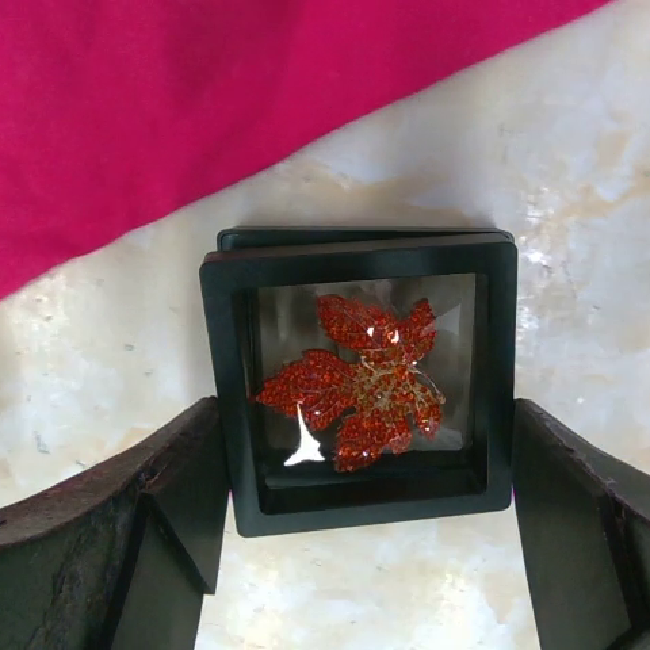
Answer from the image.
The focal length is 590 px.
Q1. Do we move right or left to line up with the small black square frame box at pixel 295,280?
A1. left

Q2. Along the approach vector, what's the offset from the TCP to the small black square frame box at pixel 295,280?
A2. about 7 millimetres

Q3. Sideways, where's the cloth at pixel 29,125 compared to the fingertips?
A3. 78 millimetres to the left

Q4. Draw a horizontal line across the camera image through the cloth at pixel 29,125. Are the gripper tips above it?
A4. no

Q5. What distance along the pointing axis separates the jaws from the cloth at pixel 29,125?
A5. about 42 millimetres

